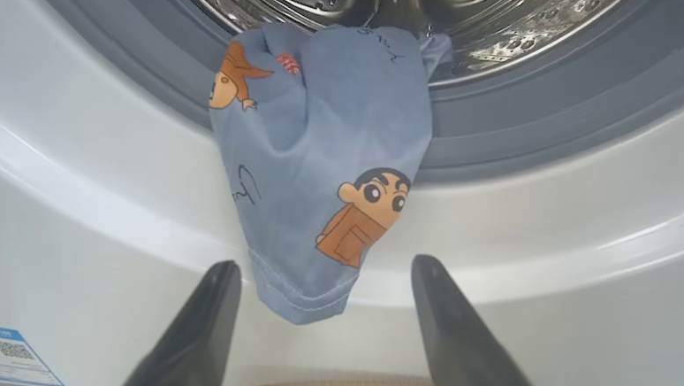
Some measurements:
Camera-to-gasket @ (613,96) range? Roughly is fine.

roughly 7 inches

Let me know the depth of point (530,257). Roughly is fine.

roughly 9 inches

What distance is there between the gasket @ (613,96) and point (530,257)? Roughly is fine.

roughly 4 inches

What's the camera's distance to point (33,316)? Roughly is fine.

roughly 11 inches

